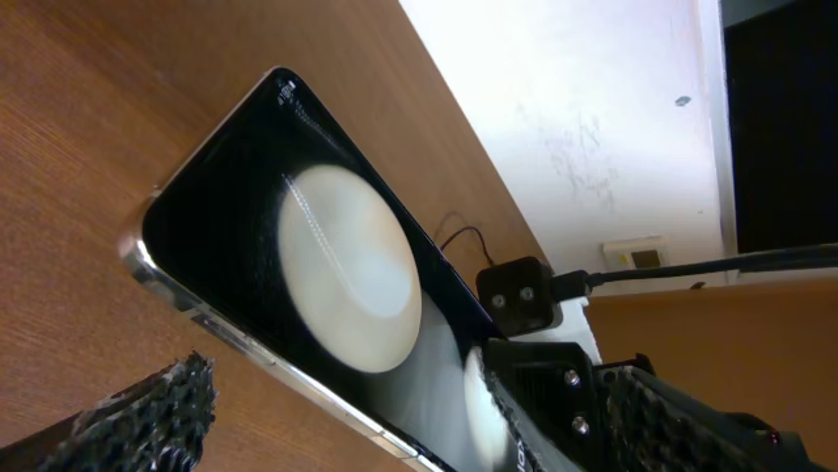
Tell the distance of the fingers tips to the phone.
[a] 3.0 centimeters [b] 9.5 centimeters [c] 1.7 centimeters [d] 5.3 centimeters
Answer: d
